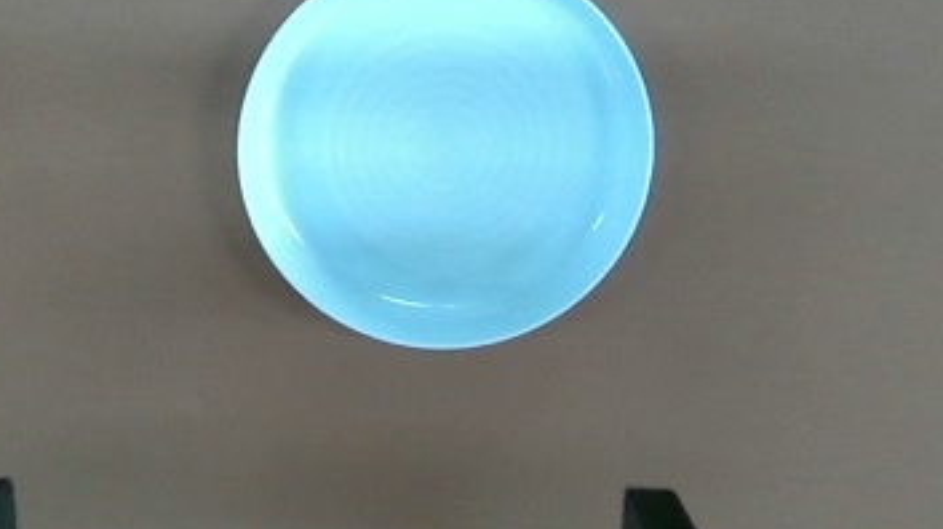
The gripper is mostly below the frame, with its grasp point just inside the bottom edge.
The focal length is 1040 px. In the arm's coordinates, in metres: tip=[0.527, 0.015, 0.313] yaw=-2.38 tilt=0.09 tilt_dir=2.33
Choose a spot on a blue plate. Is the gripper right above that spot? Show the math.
Blue plate: at (447, 142)
Spot straight below the gripper: (365, 124)
Error right in the picture ~ 0.037 m
Error up in the picture ~ -0.009 m
Picture right, in the arm's axes = (cos(yaw), sin(yaw)) = (cos(-2.38), sin(-2.38)) = (-0.724, -0.690)
Picture up, in the arm's axes = (-sin(yaw), cos(yaw)) = (0.690, -0.724)
Move = error right * picture right + error up * picture up = 0.037 * (-0.724, -0.690) + (-0.009) * (0.690, -0.724) = (-0.033, -0.019) m
Goal = tip + move = (0.527, 0.015) + (-0.033, -0.019) = (0.494, -0.004) m
Length of the move = sqrt((-0.033)**2 + (-0.019)**2) = 0.038 m
Lined up (within 0.02 m)? 0.038 >= 0.02, so no
